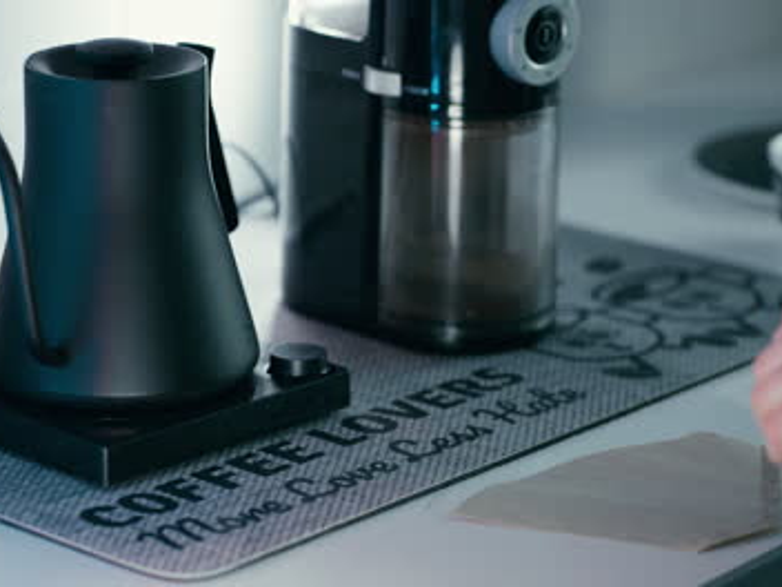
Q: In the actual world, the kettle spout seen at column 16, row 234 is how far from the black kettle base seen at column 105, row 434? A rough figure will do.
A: 0.1 m
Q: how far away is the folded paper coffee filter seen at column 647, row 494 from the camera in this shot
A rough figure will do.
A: 1.4 m
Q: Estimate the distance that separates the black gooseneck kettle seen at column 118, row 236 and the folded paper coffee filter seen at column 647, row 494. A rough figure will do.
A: 0.3 m
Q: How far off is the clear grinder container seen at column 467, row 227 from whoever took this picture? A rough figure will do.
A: 1.6 m
